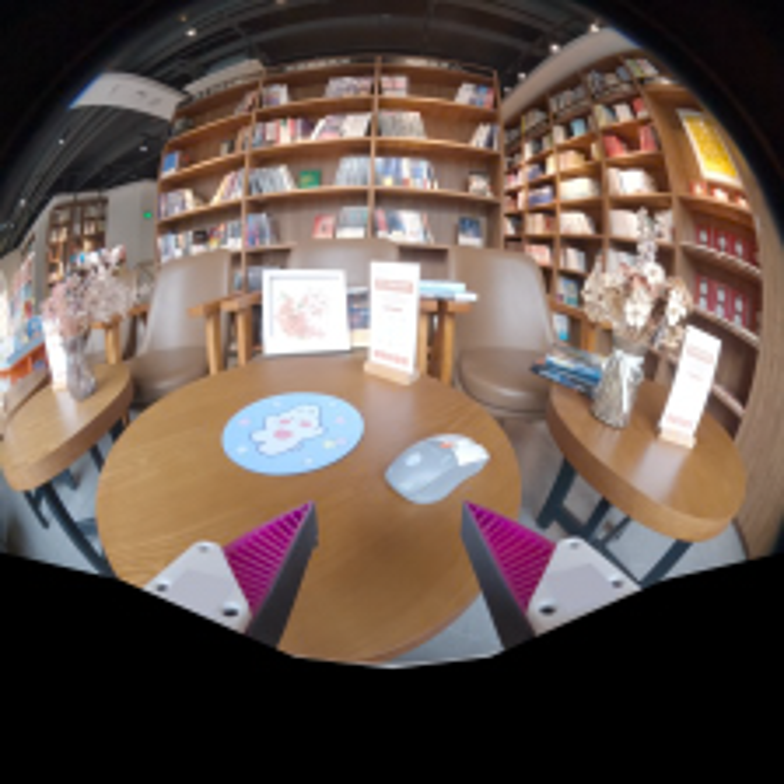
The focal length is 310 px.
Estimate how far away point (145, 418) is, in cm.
39.0
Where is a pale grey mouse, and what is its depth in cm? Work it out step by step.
Position in the image: (428, 470)
Opposite edges: (417, 441), (454, 488)
Span in pixels = √((454 - 417)² + (488 - 441)²) = 60 px
Actual span ≈ 6.6 cm
Distance from the camera = focal length × actual span / span in pixels = 310 × 6.6 / 60 = 34.1 cm
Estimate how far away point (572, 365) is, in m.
0.594
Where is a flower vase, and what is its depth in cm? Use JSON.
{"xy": [614, 397], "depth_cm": 42.3}
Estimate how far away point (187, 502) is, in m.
0.261
